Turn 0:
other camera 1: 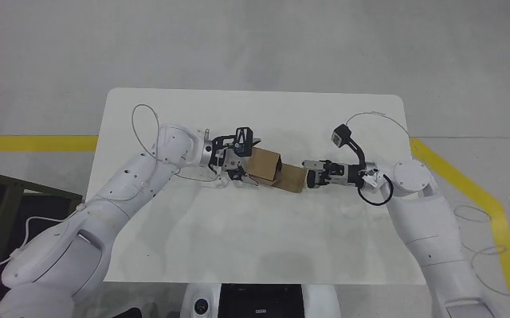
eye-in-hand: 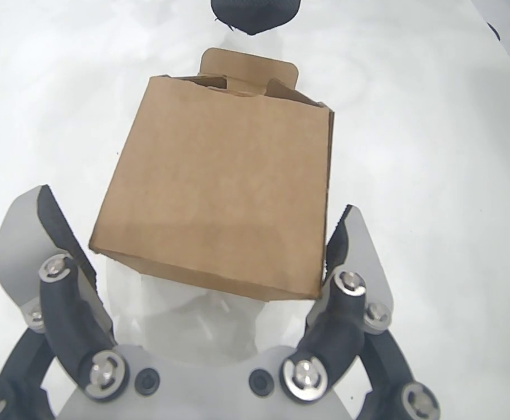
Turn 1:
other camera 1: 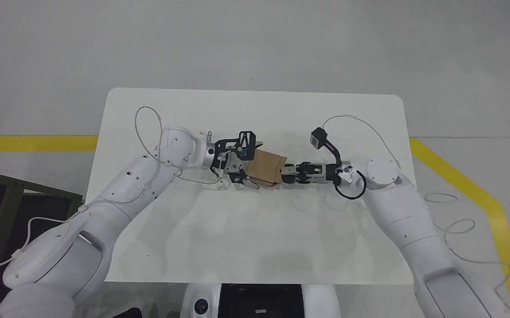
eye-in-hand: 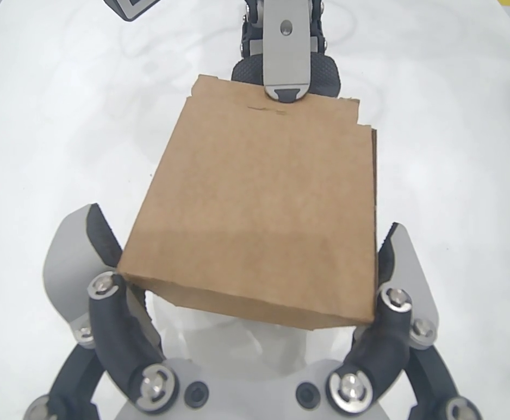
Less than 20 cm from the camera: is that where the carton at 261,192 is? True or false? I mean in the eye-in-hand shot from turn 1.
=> True.
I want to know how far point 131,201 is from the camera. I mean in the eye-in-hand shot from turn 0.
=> 9.4 cm.
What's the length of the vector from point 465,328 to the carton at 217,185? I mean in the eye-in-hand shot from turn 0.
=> 18.6 cm.
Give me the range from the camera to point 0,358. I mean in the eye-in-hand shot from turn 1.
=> 14.5 cm.
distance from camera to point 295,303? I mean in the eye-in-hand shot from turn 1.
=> 8.5 cm.
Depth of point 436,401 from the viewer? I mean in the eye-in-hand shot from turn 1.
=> 6.4 cm.
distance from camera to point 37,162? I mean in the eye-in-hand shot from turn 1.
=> 19.6 cm.
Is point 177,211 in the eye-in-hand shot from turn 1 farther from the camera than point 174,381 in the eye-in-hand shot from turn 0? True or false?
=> True.
